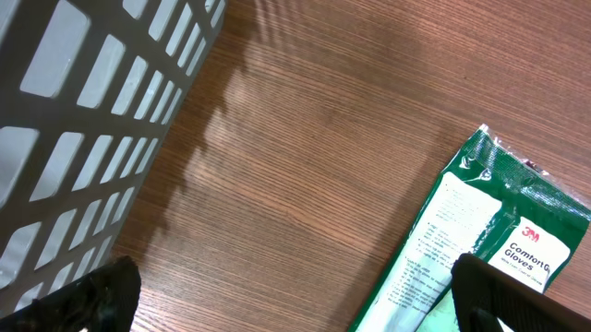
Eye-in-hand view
fingertip approach offset of the packet - 5 inches
L/R offset from the fingertips to the packet - Right by 7 inches
